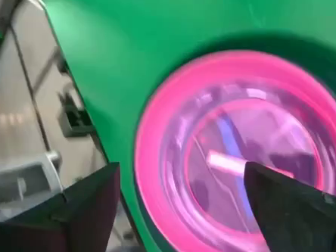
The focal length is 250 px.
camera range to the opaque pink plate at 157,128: 0.27 m
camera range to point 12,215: 0.96 m
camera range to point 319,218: 0.07 m
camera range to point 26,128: 2.41 m
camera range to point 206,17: 0.27 m
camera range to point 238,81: 0.21 m
